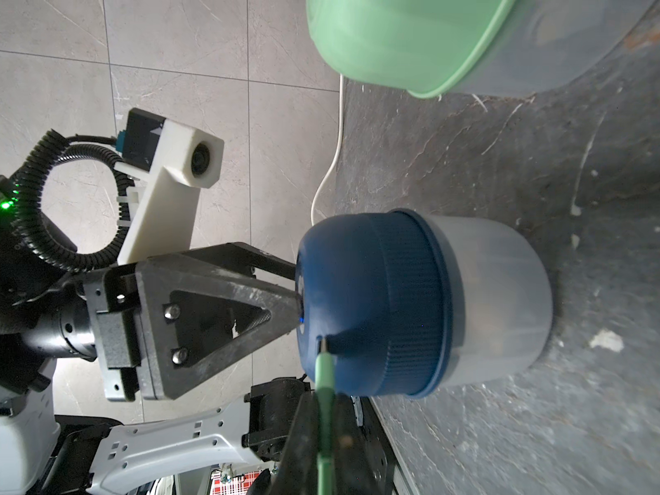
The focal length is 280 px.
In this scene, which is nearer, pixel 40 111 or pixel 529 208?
pixel 529 208

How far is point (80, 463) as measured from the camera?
330mm

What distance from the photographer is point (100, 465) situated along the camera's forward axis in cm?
33.1

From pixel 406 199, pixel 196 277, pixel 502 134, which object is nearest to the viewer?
pixel 196 277

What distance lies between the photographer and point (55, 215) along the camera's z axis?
0.549 m

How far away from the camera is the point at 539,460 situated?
13.6 cm

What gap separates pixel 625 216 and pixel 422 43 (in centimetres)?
9.5

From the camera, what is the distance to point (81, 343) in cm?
16.5

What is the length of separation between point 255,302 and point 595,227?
149mm

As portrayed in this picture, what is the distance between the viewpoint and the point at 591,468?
114 millimetres

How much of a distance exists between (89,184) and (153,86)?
8.72 inches

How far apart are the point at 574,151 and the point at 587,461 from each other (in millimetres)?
122

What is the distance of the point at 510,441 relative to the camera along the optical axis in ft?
0.501

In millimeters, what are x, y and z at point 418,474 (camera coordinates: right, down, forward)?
(80, 193, 251)

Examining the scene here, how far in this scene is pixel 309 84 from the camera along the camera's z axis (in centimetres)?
59.4

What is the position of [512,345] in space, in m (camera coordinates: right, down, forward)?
(0.082, 0.041, 0.124)

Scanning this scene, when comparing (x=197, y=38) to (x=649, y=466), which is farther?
(x=197, y=38)
